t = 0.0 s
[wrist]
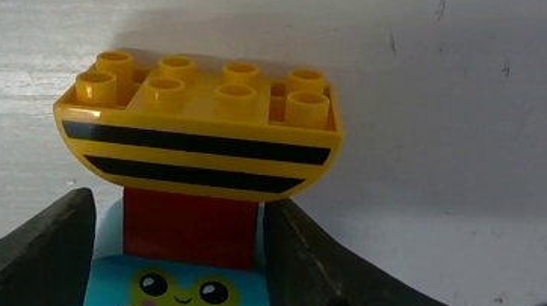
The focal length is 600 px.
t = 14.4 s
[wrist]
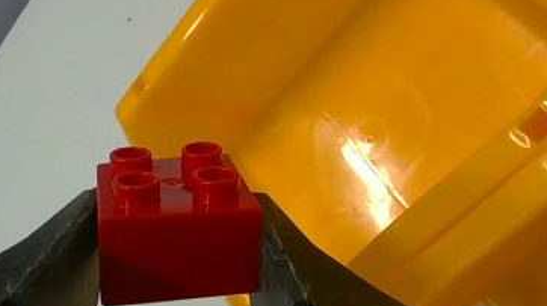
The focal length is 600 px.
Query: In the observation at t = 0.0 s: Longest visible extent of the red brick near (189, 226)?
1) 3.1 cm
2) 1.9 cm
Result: 1
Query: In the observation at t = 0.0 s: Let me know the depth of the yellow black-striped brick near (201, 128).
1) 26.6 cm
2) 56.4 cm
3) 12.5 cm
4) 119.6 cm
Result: 3
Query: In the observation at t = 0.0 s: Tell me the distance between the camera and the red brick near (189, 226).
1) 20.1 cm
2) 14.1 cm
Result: 2
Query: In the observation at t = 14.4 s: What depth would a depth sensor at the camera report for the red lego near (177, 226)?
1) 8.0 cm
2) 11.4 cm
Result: 2
